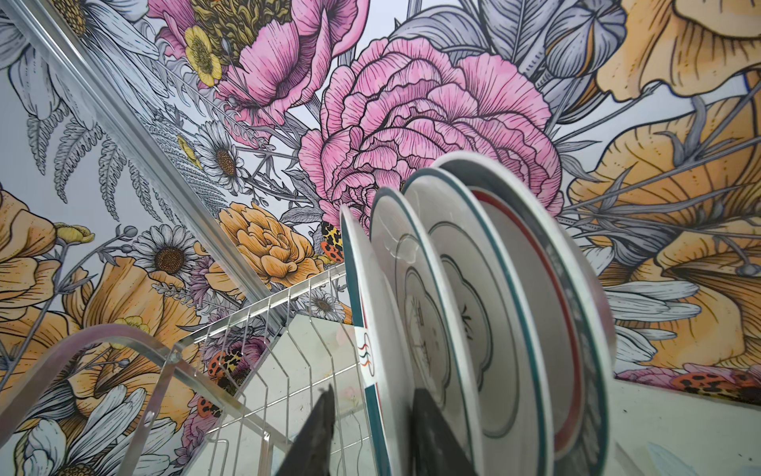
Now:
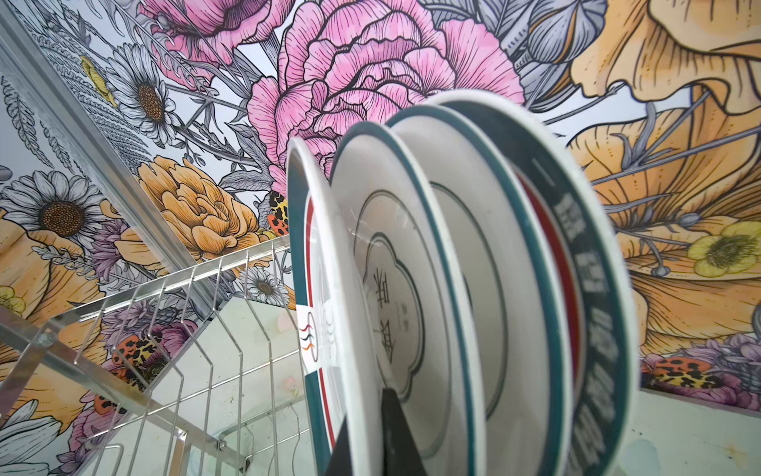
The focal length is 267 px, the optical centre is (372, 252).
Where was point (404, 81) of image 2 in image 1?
[430, 115]
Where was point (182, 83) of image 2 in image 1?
[247, 144]
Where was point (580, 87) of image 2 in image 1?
[610, 93]
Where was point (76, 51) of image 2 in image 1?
[174, 133]
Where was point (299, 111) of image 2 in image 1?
[340, 153]
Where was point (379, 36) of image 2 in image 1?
[403, 82]
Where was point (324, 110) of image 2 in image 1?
[361, 149]
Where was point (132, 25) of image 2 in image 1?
[210, 108]
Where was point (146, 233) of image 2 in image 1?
[227, 265]
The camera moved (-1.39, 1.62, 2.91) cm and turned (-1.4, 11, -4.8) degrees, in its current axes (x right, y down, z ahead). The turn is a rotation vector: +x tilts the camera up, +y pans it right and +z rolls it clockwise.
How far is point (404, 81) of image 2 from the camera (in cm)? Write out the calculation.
Match in image 1: (430, 115)
Lens distortion: small, but non-square pixels can throw off triangulation
Depth by eye ≈ 26.8 cm
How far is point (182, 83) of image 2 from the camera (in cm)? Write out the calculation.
Match in image 1: (247, 144)
Lens distortion: small, but non-square pixels can throw off triangulation
Depth by eye ≈ 34.8 cm
